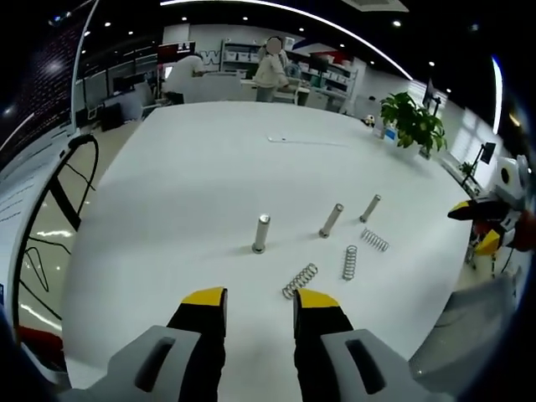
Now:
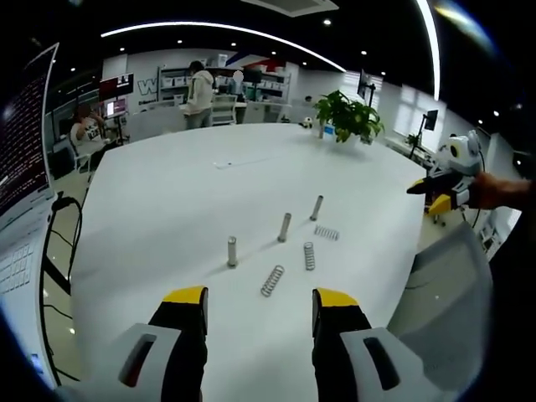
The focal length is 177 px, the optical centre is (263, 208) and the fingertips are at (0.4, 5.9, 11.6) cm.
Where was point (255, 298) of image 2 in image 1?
[275, 297]
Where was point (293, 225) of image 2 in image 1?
[340, 221]
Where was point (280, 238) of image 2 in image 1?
[323, 232]
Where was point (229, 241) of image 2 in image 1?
[261, 220]
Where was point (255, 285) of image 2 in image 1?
[278, 281]
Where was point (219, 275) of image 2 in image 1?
[240, 258]
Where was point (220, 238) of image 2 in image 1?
[252, 214]
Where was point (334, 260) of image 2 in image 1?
[375, 274]
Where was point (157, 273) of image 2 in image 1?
[171, 238]
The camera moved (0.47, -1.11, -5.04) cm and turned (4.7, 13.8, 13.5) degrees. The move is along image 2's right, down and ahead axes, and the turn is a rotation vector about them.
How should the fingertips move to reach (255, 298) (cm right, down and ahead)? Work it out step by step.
In image 1: (275, 297)
Lens distortion: too large to triangulate
Depth ≈ 22.3 cm
Right of the camera ≈ -1.2 cm
Down from the camera ≈ 12.5 cm
From the fingertips = (right, down, depth) - fingertips = (-1.2, 12.5, 22.3) - (0.4, 5.9, 11.6) = (-1.6, 6.6, 10.7) cm
Would closing now pinch that exact spot? no
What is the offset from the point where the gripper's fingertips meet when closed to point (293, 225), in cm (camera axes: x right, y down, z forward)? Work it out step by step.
In image 1: (340, 221)
Lens distortion: small
Corrected for the turn = (340, 221) rotated by (-4.7, -13.8, -13.5) degrees = (296, 222)
Shift in x = 296 - 293 = 3 px, too small to triangulate
Depth ≈ 35.4 cm
Right of the camera = (x - centre x) · depth / focal length = (293 - 263) · 35.4 / 177 = 6.0 cm
Down from the camera = (y - centre y) · depth / focal length = (225 - 208) · 35.4 / 177 = 3.4 cm
From the fingertips = (right, down, depth) - fingertips = (6.0, 3.4, 35.4) - (0.4, 5.9, 11.6) = (5.6, -2.5, 23.8) cm
Would closing now pinch that exact spot? no
